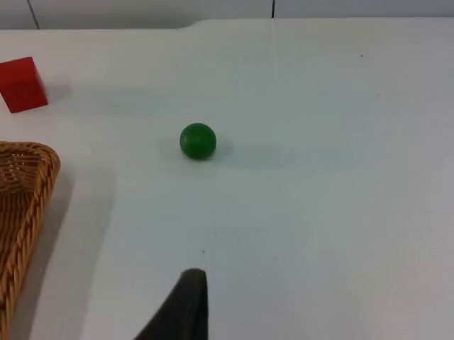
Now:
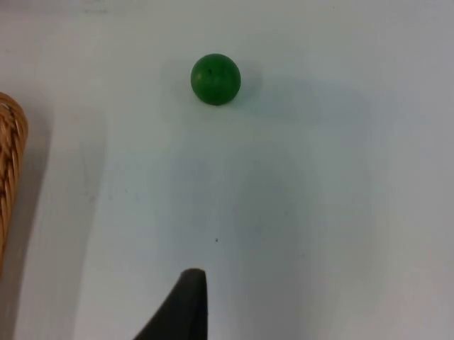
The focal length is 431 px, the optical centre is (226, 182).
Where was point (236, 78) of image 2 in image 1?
[213, 137]
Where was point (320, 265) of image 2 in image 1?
[290, 263]
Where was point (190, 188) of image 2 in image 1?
[181, 215]
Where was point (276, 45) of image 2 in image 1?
[242, 124]
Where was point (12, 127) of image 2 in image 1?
[49, 164]
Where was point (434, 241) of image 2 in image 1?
[380, 241]
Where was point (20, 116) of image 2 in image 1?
[55, 156]
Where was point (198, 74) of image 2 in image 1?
[185, 137]
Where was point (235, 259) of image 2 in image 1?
[220, 263]
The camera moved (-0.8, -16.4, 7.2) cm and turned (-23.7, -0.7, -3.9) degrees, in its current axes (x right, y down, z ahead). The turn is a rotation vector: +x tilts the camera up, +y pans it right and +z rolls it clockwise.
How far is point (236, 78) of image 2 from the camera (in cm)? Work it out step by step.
Same point in image 1: (213, 137)
Lens distortion: small
With the camera's turn undone = (213, 137) rotated by (23.7, 0.7, 3.9) degrees = (227, -64)
Disparity in y = -64 − 78 = -142 px
Pixels from centre = -64 − 182 = -246 px
Depth = (focal length × move down − pixels from centre × move ahead) ÷ disparity = (431 × (-16.4) − (-246) × 7.2) ÷ (-142) = (-7068.4 − (-1771.2)) ÷ (-142) = -5297.2 ÷ (-142) = 37.3 cm
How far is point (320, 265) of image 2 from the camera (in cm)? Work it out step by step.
Same point in image 1: (290, 263)
Lens distortion: small
With the camera's turn undone = (290, 263) rotated by (23.7, 0.7, 3.9) degrees = (296, 87)
Disparity in y = 87 − 265 = -178 px
Pixels from centre = 87 − 182 = -95 px
Depth = (focal length × move down − pixels from centre × move ahead) ÷ disparity = (431 × (-16.4) − (-95) × 7.2) ÷ (-178) = (-7068.4 − (-684)) ÷ (-178) = -6384.4 ÷ (-178) = 35.9 cm
